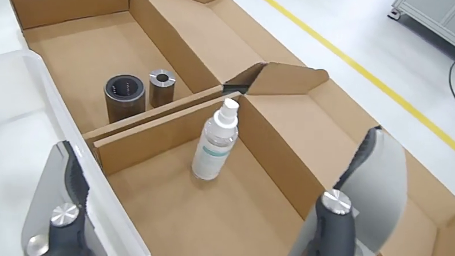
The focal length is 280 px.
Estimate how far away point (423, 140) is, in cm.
153.8
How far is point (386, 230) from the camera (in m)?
0.083
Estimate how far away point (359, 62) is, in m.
1.895
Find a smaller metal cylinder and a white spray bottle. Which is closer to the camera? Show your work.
Smaller metal cylinder: at (161, 85), depth ≈ 39.9 cm
White spray bottle: at (217, 143), depth ≈ 30.9 cm
Compare the depths: 30.9 < 39.9
Closer to the camera: white spray bottle
